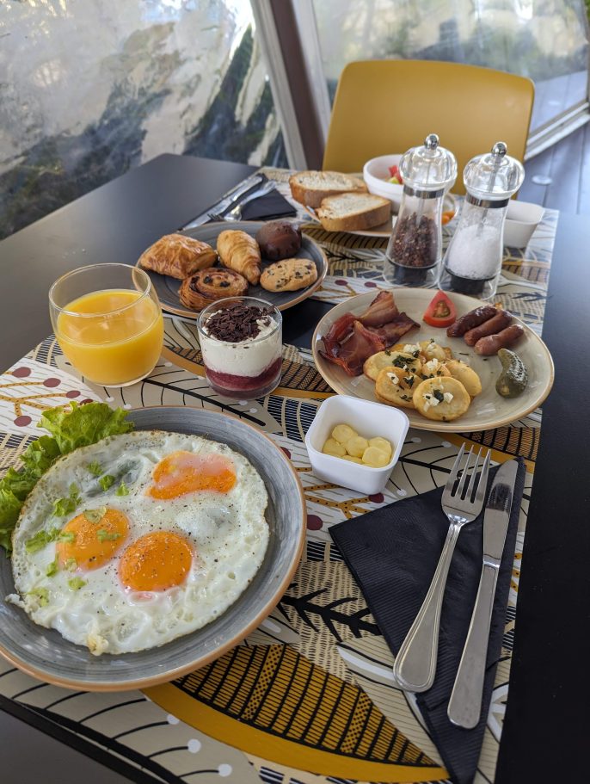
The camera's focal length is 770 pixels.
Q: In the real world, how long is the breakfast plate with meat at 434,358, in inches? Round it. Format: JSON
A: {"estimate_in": 9}
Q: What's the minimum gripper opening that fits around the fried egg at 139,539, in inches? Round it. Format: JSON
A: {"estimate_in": 8}
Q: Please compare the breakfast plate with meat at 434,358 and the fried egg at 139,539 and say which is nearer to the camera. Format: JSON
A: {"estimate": "fried egg"}
